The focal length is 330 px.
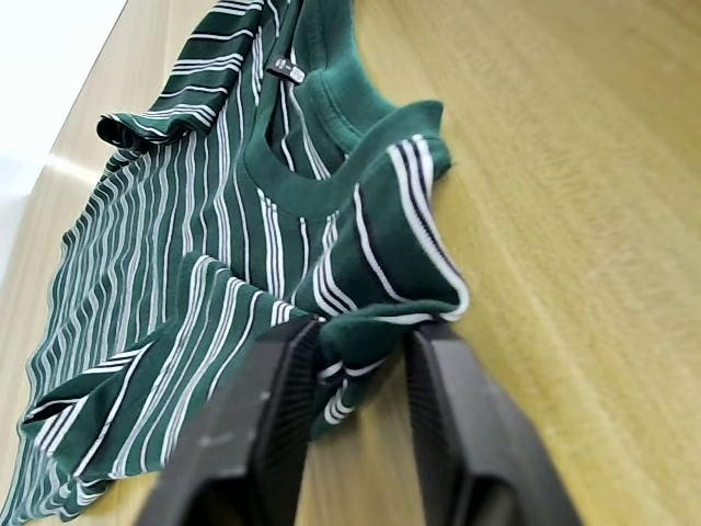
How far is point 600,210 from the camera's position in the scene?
0.076 m

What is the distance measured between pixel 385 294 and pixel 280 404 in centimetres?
4.0

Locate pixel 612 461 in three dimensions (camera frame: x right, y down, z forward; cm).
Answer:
(5.1, 3.5, 6.5)

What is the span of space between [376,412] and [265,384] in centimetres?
4.8

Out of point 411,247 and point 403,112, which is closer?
point 411,247

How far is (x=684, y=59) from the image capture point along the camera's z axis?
0.240 feet

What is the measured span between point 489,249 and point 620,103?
0.045 metres

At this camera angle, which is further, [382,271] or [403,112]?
[403,112]

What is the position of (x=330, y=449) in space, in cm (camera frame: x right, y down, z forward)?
(-0.7, 5.4, 10.8)

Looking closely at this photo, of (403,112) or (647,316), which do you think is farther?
(403,112)

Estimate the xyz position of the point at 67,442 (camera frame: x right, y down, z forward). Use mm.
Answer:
(-139, 76, 160)

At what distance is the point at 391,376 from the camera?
0.310ft

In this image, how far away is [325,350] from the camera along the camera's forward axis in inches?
3.52

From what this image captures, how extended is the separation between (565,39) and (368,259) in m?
0.082

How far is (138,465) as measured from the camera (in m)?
0.149

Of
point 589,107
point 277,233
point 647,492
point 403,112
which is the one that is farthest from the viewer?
point 277,233

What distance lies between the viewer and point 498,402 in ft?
0.189

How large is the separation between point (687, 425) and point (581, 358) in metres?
0.020

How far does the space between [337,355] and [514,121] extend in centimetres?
8.3

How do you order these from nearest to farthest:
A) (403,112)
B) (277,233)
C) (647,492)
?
(647,492) < (403,112) < (277,233)

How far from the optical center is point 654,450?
62mm

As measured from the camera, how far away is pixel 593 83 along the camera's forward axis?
0.274 feet

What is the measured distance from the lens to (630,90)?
7.8cm
